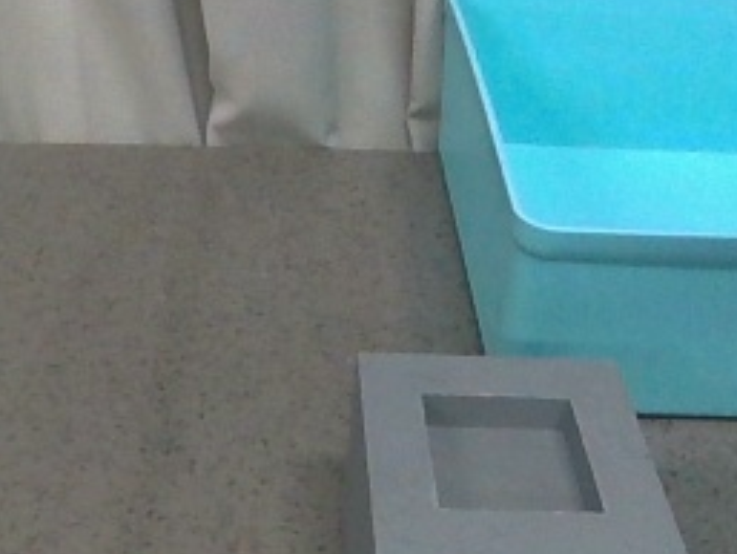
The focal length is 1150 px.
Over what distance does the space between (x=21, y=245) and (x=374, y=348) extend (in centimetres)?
18.8

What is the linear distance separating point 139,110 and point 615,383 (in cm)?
34.6

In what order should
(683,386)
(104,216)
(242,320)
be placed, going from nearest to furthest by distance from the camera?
(683,386) < (242,320) < (104,216)

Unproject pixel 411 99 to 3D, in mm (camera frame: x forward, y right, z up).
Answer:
(667, 24, 103)

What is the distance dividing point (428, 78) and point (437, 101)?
0.015 metres

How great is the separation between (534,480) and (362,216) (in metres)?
0.264

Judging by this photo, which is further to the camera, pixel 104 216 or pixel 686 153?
pixel 686 153

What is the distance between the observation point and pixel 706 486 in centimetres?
48.1

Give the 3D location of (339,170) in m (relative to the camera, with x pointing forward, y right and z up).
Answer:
(0.654, -0.017, 0.061)

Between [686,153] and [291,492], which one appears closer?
[291,492]

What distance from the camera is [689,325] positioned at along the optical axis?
1.543 ft

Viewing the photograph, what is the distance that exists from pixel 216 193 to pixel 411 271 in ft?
0.396

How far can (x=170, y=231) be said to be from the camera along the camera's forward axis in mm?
588

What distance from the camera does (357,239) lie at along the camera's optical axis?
1.965 feet

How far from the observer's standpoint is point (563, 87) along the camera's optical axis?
26.07 inches

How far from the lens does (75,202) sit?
1.978ft

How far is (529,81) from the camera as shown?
659 mm

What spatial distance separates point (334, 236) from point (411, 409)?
230 mm

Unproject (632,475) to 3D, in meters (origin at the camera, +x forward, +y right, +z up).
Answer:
(0.369, 0.081, -0.061)

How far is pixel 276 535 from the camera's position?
435mm

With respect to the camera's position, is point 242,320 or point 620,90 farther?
point 620,90

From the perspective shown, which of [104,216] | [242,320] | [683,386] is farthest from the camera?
[104,216]

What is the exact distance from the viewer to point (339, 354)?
1.713 feet
